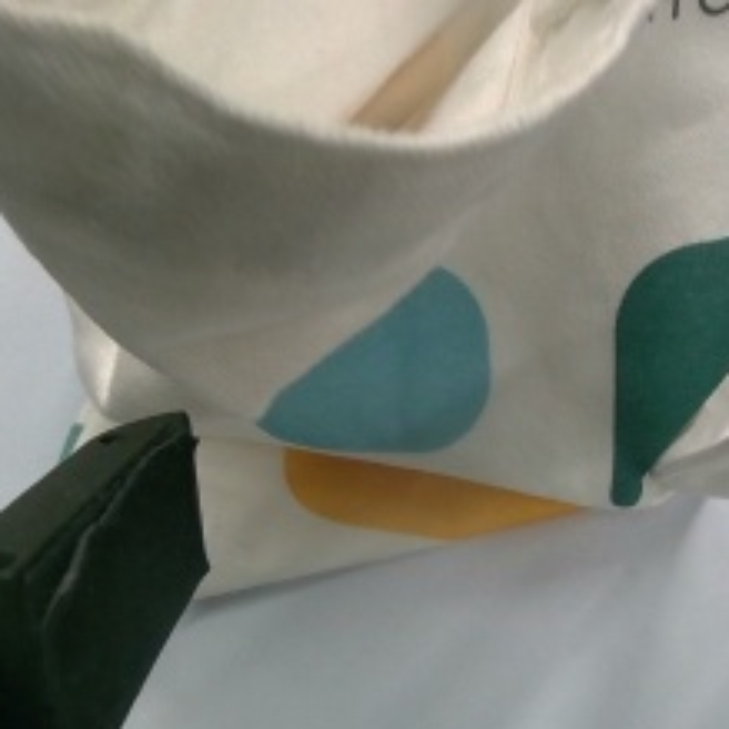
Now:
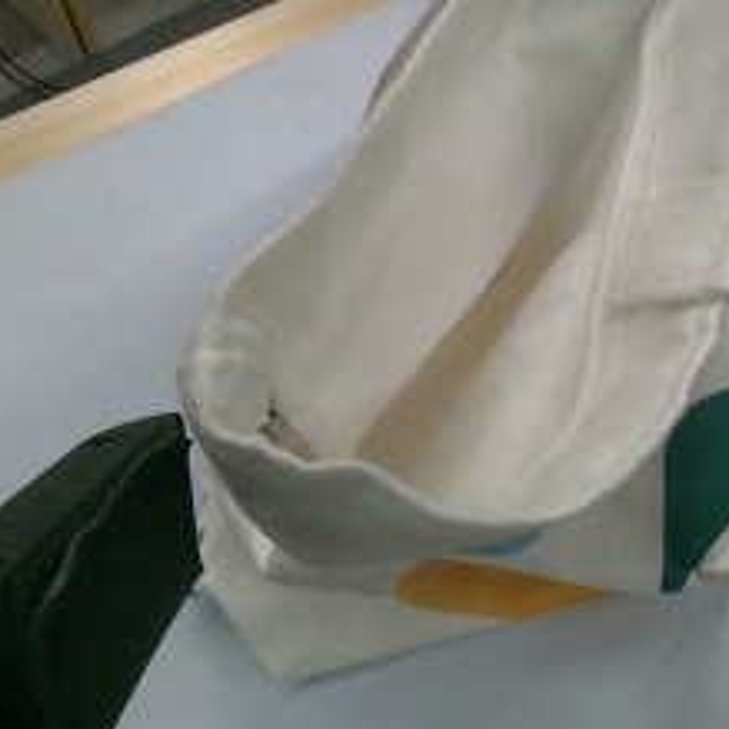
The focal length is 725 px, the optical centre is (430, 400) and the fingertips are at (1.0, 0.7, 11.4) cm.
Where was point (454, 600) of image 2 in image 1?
[378, 516]
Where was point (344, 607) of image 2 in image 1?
[252, 520]
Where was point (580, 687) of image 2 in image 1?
[519, 617]
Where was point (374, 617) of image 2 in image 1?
[287, 531]
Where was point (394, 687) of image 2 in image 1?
[306, 614]
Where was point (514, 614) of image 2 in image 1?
[447, 534]
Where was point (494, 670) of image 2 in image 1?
[421, 598]
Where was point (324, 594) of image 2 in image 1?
[227, 503]
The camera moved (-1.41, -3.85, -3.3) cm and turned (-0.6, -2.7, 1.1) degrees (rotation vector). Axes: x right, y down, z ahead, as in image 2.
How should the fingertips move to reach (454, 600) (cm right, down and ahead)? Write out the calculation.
Same point in image 1: (378, 516)
Lens distortion: small
With the camera's turn undone = (378, 516) rotated by (0.6, 2.7, -1.1) degrees = (414, 509)
Shift in y = 509 - 600 = -91 px
Pixels from centre = 509 - 400 = 109 px
Depth = (focal length * move down - pixels from centre * move ahead) / shift = (725 * (-3.85) - 109 * (-3.3)) / (-91) = (-2791.25 - (-359.7)) / (-91) = -2431.55 / (-91) = 26.7 cm
Right of the camera = (x - centre x) * depth / focal length = (454 - 430) * 26.7 / 725 = 0.9 cm
Down from the camera = (y - centre y) * depth / focal length = (600 - 400) * 26.7 / 725 = 7.4 cm
From the fingertips = (right, down, depth) - fingertips = (0.9, 7.4, 26.7) - (1.0, 0.7, 11.4) = (-0.1, 6.7, 15.3) cm
Between the fingers? no
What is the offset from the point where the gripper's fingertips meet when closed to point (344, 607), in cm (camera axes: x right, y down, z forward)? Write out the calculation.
Same point in image 1: (252, 520)
Lens distortion: small
With the camera's turn undone = (252, 520) rotated by (0.6, 2.7, -1.1) degrees = (290, 514)
Shift in y = 514 - 607 = -93 px
Pixels from centre = 514 - 400 = 114 px
Depth = (focal length * move down - pixels from centre * move ahead) / shift = (725 * (-3.85) - 114 * (-3.3)) / (-93) = (-2791.25 - (-376.2)) / (-93) = -2415.05 / (-93) = 26.0 cm
Right of the camera = (x - centre x) * depth / focal length = (344 - 430) * 26.0 / 725 = -3.1 cm
Down from the camera = (y - centre y) * depth / focal length = (607 - 400) * 26.0 / 725 = 7.4 cm
From the fingertips = (right, down, depth) - fingertips = (-3.1, 7.4, 26.0) - (1.0, 0.7, 11.4) = (-4.1, 6.7, 14.6) cm
Between the fingers? no
